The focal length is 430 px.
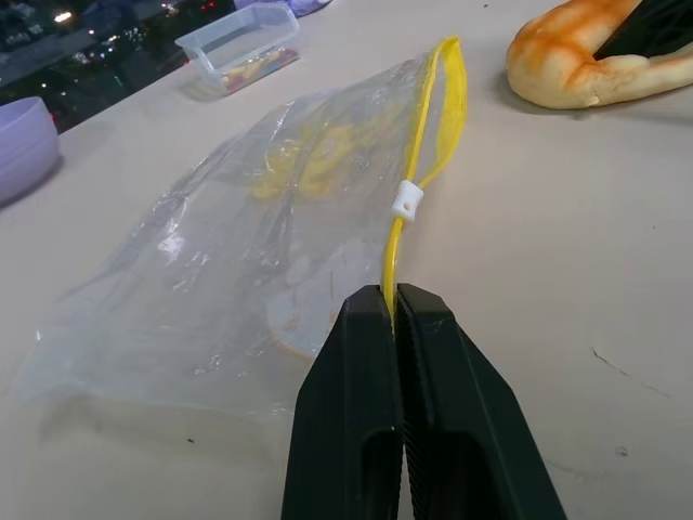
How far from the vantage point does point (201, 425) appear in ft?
0.475

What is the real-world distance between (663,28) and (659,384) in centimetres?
17.0

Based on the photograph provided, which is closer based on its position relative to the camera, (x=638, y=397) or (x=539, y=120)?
(x=638, y=397)

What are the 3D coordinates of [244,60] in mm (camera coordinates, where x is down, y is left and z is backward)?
(-195, 99, -405)

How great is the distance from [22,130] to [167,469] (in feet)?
1.154

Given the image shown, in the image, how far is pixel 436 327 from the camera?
0.075m

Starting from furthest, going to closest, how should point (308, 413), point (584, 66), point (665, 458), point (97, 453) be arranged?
point (584, 66) > point (97, 453) > point (665, 458) > point (308, 413)

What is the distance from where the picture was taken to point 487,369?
2.70 inches

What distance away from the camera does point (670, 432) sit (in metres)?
0.104

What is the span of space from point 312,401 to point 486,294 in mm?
101

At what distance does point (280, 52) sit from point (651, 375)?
1.343ft

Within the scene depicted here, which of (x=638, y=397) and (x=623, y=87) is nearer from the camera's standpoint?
(x=638, y=397)

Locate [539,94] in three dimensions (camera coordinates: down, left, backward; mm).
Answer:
(-84, -97, -211)

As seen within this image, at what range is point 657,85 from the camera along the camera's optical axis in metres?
0.190

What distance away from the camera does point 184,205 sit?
24.4 centimetres

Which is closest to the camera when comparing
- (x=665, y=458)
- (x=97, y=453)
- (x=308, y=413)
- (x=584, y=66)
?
(x=308, y=413)

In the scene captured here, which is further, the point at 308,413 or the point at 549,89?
the point at 549,89

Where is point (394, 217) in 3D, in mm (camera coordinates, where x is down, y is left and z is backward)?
(-13, -13, -117)

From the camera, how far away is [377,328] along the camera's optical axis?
7.5 cm

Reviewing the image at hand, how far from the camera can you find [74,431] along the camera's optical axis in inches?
6.33

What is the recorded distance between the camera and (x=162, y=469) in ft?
0.451

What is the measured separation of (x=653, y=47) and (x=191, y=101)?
1.273ft

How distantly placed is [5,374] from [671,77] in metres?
0.333
